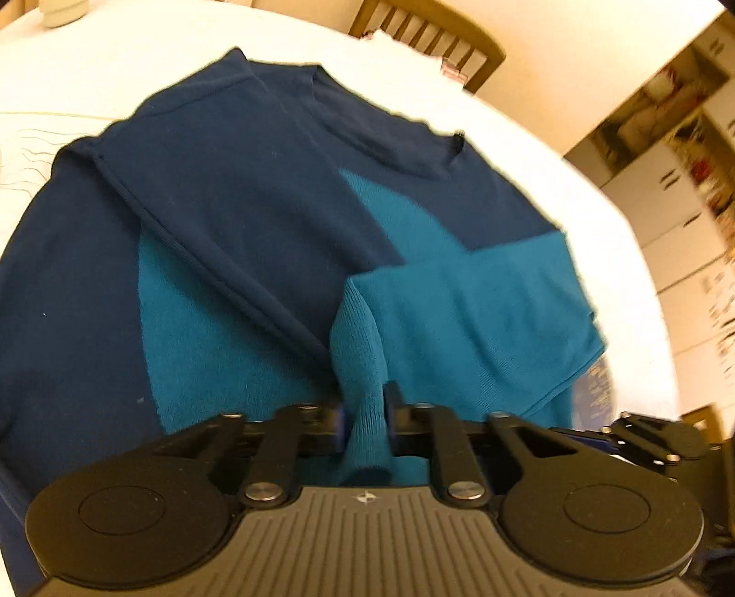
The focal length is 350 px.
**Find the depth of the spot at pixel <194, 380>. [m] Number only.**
0.145

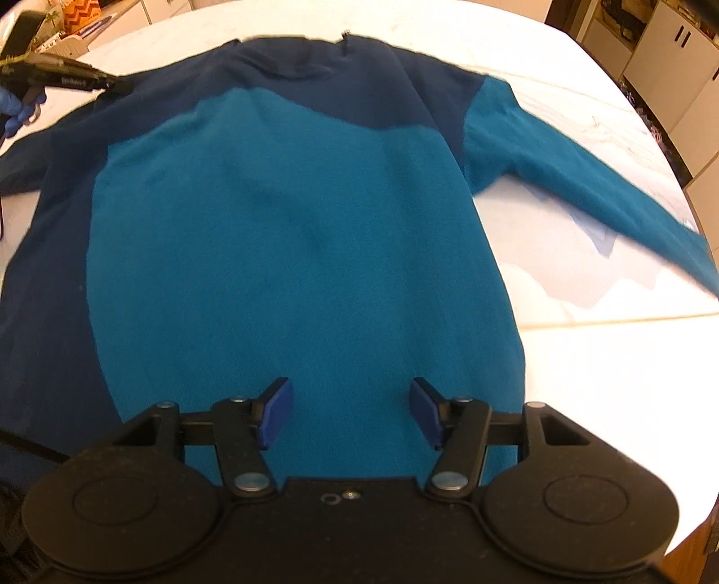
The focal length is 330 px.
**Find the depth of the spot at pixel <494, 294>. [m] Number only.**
0.174

